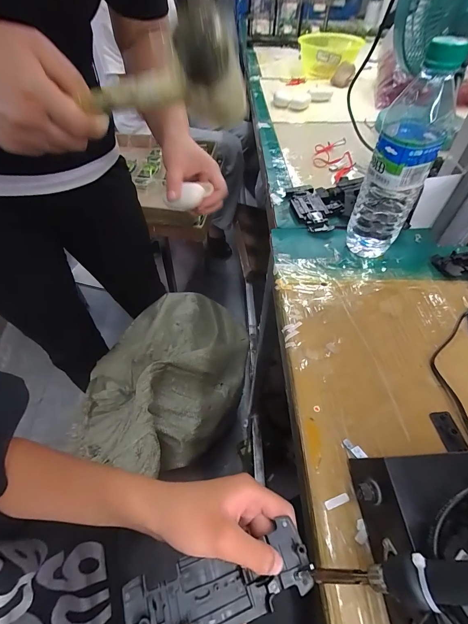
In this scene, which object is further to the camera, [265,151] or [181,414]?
[265,151]

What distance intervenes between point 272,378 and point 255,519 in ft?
1.984

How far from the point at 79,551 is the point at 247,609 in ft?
0.822

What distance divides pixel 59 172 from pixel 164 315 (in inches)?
17.17

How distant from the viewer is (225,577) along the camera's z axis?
8.27 inches

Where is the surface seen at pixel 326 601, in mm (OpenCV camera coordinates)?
(64, 201, 207)

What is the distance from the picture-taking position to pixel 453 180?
1.341 feet

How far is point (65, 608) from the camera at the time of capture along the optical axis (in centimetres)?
30.3

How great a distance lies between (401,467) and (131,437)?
0.343 meters

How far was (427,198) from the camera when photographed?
1.417ft

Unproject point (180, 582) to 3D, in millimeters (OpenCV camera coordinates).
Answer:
(-37, 186, 205)

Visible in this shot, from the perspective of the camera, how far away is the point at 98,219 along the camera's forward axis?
0.585 metres

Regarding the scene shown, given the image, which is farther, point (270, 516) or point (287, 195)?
point (287, 195)

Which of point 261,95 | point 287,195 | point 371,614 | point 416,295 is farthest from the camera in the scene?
point 261,95

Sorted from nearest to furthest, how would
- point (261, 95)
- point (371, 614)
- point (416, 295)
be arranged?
point (371, 614) → point (416, 295) → point (261, 95)

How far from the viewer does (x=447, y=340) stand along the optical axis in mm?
334

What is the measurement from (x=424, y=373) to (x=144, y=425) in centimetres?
35.9

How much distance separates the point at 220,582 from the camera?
208mm

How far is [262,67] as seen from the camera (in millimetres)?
1033

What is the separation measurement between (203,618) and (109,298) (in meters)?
1.199

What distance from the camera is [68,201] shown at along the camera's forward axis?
1.694ft

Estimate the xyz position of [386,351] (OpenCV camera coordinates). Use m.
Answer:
(0.166, 0.043, 0.331)

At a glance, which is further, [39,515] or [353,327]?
[353,327]
